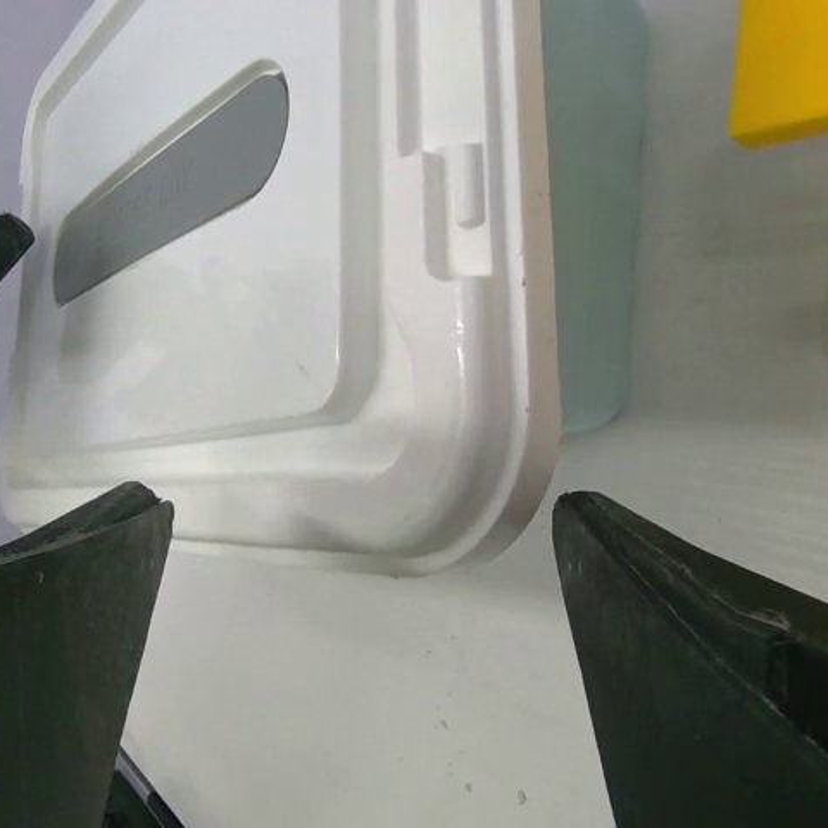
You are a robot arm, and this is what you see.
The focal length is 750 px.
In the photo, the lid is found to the left of the gripper.
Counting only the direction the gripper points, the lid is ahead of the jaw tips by 4 cm.
